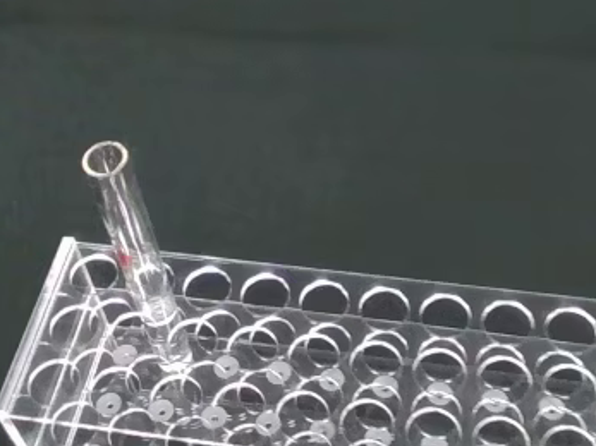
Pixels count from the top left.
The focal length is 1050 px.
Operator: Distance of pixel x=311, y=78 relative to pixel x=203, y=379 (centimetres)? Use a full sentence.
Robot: The real-world distance between pixel x=203, y=379 and pixel x=311, y=78 is approximately 19.6 centimetres.
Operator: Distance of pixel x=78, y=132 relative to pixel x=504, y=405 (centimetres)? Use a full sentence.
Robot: The real-world distance between pixel x=504, y=405 and pixel x=78, y=132 is approximately 27.1 centimetres.
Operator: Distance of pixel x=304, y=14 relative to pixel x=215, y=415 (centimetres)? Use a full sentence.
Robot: The real-world distance between pixel x=215, y=415 and pixel x=304, y=14 is approximately 26.2 centimetres.
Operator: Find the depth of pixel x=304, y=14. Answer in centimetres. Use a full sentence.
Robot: In this image, the depth of pixel x=304, y=14 is roughly 61.6 centimetres.
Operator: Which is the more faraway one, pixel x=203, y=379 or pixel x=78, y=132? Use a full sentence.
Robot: For pixel x=203, y=379 versus pixel x=78, y=132, the deeper object is pixel x=78, y=132.
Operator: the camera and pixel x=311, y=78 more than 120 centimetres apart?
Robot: No.
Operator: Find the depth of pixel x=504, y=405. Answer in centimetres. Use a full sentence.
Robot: From the lens, pixel x=504, y=405 is about 45.3 centimetres away.
